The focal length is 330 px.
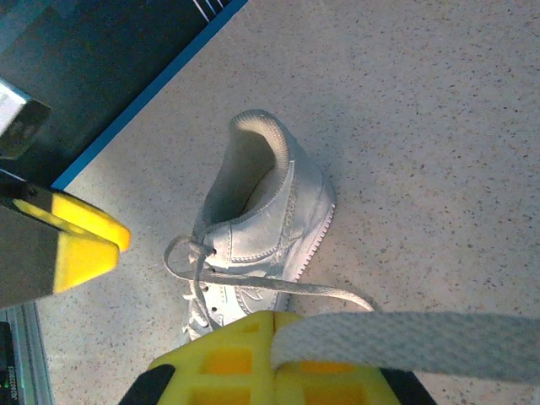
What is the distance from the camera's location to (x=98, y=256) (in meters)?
0.19

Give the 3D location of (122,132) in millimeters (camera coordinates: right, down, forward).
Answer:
(-246, -122, 544)

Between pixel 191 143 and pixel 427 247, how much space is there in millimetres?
323

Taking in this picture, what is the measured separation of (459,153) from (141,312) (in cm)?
35.2

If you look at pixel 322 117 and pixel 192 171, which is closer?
pixel 322 117

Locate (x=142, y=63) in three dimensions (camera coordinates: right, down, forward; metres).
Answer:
(-0.224, -0.247, 0.570)

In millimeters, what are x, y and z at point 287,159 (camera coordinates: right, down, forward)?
(12, -33, 238)

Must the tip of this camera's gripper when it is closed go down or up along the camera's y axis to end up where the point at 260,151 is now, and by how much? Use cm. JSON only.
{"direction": "up", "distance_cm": 7.9}

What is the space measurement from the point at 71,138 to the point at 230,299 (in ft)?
1.66

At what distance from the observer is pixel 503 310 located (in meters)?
0.22

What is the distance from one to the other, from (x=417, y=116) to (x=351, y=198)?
0.10 metres

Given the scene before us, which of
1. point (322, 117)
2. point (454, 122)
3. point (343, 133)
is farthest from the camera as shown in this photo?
point (322, 117)

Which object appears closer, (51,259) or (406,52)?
(51,259)

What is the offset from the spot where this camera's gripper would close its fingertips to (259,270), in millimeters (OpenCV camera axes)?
(-10, 10, 137)

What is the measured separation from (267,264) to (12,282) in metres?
0.15

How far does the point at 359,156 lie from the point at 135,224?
0.29 metres

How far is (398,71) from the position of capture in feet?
1.15

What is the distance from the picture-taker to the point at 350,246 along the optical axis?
288 millimetres

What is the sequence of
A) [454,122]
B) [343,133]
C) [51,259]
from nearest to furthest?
[51,259] < [454,122] < [343,133]

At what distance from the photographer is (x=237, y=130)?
0.25 metres

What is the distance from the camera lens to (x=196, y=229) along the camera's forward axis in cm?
23.4

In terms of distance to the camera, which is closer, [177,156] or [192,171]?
[192,171]

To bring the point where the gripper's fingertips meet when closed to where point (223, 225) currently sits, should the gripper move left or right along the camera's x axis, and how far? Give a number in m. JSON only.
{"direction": "left", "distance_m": 0.033}

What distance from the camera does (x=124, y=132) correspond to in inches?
21.32

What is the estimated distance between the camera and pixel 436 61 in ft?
1.09

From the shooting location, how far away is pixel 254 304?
23.5cm

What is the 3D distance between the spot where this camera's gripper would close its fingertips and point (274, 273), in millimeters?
151
